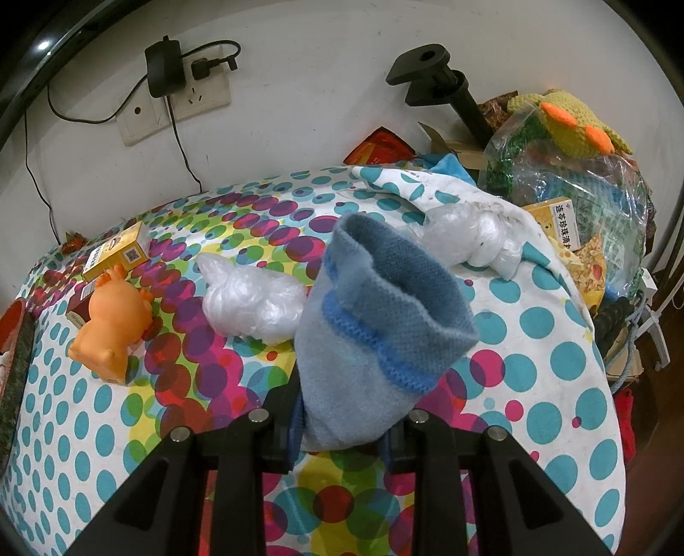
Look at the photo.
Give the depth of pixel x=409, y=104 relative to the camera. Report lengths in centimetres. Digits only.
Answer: 24.1
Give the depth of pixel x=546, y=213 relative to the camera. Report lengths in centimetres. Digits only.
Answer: 18.2
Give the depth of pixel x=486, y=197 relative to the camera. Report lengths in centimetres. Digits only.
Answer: 17.8
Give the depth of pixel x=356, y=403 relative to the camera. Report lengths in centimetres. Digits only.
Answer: 7.0
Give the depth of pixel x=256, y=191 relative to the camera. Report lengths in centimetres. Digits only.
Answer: 29.6
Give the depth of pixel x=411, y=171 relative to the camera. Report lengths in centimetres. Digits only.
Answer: 21.9
